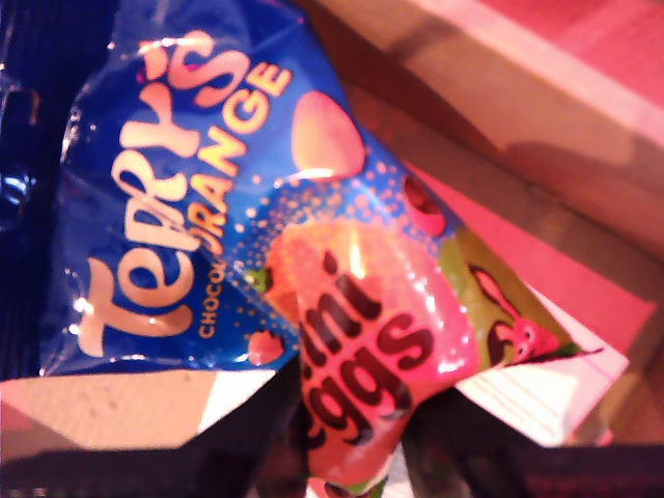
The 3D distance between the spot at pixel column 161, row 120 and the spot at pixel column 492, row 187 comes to 97 mm.
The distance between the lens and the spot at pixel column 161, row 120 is 99 mm.
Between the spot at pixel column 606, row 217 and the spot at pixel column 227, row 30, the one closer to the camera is the spot at pixel column 227, row 30.
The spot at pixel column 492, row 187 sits 146 mm from the camera.
